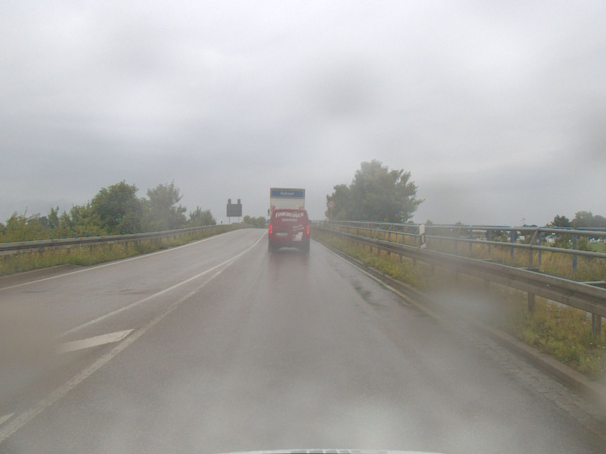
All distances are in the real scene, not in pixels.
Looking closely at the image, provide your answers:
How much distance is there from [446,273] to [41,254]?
466 inches

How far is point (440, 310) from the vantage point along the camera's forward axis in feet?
35.0

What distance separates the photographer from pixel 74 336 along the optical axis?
8054 millimetres

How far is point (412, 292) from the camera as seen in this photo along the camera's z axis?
43.0 ft

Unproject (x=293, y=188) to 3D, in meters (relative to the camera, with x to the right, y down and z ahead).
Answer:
(-0.70, -2.63, 44.04)

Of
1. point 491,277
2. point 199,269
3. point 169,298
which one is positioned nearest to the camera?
point 491,277

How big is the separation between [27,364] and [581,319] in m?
7.00

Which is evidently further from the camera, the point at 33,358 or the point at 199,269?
the point at 199,269

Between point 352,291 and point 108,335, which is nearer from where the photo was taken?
point 108,335

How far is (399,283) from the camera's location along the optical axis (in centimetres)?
1475

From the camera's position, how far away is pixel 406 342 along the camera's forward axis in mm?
7663

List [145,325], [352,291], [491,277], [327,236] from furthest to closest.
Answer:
[327,236] > [352,291] > [491,277] > [145,325]

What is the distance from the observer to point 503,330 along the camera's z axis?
26.6 ft

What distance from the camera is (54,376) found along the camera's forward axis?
6151 millimetres

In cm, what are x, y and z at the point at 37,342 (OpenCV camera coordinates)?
(-333, 139, 770)

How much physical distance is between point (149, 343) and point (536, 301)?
5689 mm

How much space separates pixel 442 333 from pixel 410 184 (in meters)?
47.6

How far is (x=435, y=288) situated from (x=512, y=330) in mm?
4747

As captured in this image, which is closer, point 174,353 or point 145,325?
point 174,353

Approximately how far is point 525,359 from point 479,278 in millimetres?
5836

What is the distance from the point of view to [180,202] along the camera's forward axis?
5916 centimetres

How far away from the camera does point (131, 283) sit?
14.7 metres

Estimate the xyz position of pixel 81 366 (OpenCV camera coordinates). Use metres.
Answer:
(-2.31, 1.39, 6.41)
